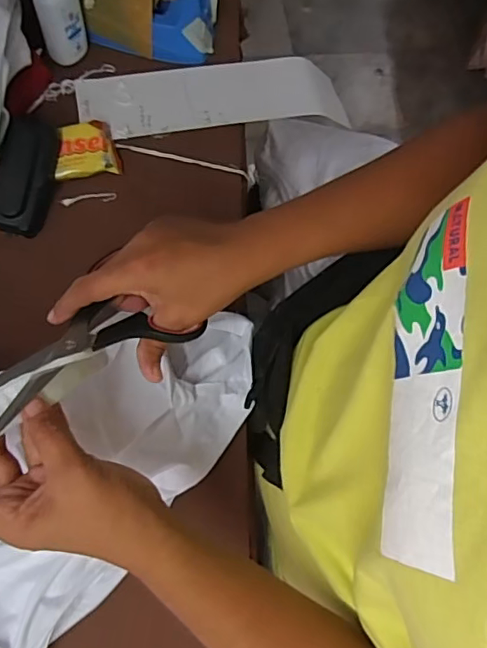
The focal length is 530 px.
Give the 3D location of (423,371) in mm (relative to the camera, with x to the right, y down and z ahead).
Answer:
(75, 20, 229)

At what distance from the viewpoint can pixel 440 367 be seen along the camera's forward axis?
0.221 metres

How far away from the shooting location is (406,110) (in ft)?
5.413

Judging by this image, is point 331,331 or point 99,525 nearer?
point 99,525

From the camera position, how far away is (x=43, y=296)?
1.633 ft

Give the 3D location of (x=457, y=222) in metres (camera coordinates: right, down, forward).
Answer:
(0.091, -0.044, 0.234)

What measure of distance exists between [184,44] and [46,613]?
558mm

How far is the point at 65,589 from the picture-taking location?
0.397 metres

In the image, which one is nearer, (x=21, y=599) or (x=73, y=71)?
(x=21, y=599)

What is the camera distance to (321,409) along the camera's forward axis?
347 millimetres

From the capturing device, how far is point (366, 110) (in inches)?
64.49

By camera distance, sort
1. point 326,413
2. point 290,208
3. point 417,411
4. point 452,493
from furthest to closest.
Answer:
point 290,208
point 326,413
point 417,411
point 452,493

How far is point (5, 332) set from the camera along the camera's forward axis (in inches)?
18.74

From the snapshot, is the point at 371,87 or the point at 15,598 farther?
the point at 371,87

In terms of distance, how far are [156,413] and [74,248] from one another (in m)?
0.204

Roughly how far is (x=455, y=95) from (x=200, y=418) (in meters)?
1.613

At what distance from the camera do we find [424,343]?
233mm

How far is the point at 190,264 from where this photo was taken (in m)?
0.348

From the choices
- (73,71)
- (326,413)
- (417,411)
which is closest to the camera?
(417,411)

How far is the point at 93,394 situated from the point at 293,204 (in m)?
0.207

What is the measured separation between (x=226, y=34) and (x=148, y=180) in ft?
0.712

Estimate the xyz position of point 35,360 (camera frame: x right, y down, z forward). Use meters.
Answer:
(-0.131, 0.023, 0.323)

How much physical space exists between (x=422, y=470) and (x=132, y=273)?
0.210 metres
